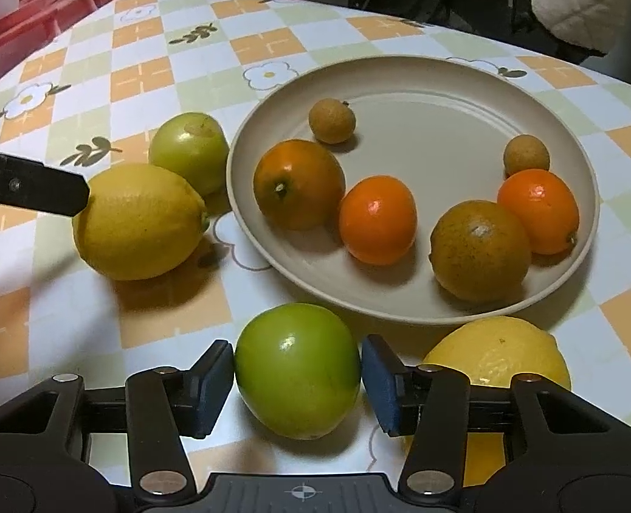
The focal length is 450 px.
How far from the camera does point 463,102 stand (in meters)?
0.28

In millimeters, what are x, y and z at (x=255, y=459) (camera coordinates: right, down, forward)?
(-24, 81, 168)

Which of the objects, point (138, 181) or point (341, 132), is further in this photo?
point (341, 132)

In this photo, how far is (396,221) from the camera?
0.19m

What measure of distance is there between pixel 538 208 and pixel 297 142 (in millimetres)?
117

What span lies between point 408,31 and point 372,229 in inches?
10.39

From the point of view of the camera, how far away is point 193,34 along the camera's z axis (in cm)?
38.5

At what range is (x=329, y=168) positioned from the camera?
0.20 metres

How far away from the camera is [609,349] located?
0.18 m

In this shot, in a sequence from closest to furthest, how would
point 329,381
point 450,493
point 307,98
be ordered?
point 450,493 → point 329,381 → point 307,98

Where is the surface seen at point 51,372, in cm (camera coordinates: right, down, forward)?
(-13.0, 5.9, 19.2)

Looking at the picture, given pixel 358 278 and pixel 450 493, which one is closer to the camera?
pixel 450 493

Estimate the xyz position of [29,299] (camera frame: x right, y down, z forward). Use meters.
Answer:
(-0.160, 0.025, 0.218)

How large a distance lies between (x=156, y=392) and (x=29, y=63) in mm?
490

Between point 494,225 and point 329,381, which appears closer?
point 329,381

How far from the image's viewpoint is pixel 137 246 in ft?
0.62

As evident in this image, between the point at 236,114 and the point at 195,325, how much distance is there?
0.16 metres

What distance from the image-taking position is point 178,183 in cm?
20.1

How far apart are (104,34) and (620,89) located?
520 mm

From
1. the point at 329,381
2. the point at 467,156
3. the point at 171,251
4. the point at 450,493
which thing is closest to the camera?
the point at 450,493

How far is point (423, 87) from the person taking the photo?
0.928 feet

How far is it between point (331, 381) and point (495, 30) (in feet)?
3.51

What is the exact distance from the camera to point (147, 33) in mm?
400
